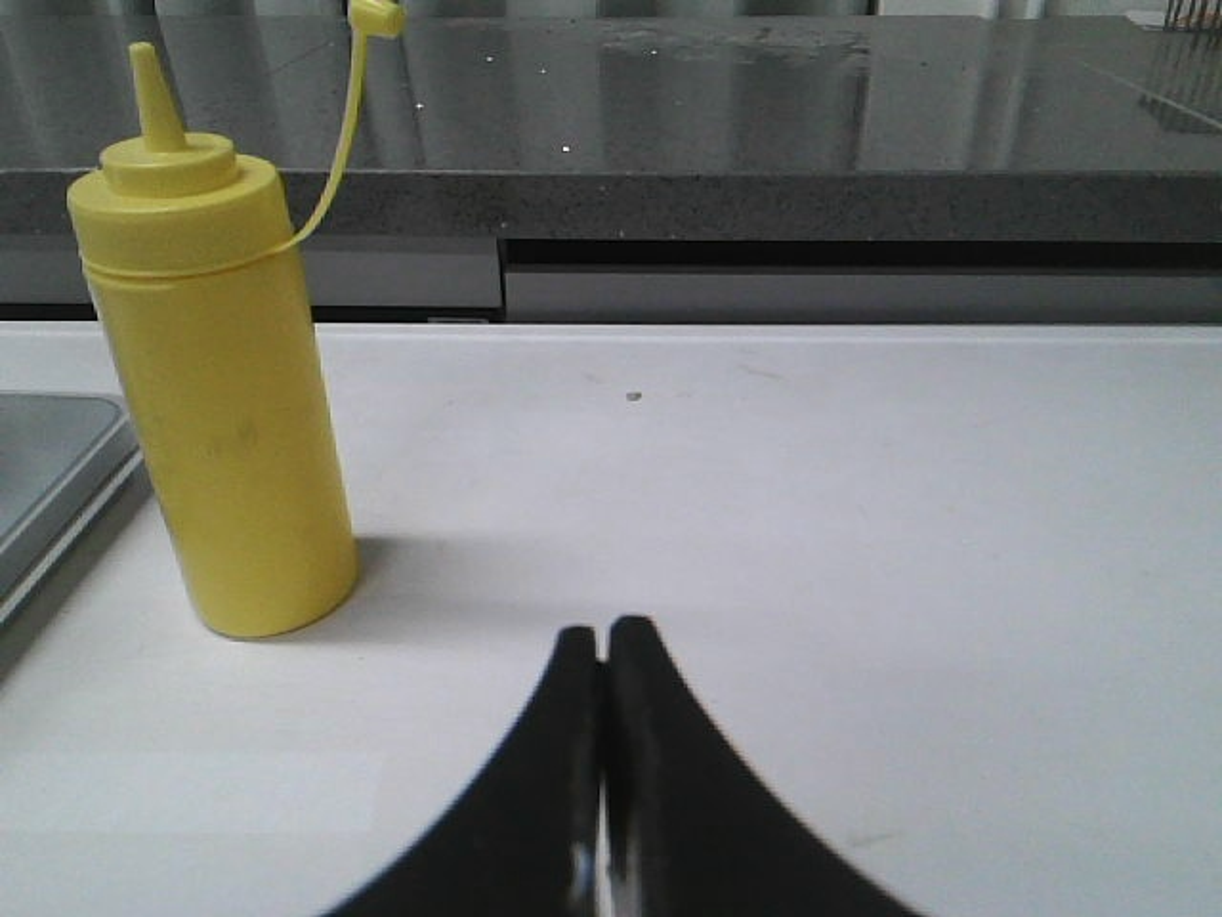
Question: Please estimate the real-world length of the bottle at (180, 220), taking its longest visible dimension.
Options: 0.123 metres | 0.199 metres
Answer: 0.199 metres

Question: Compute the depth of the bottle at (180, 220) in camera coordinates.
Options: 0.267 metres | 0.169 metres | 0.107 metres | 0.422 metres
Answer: 0.267 metres

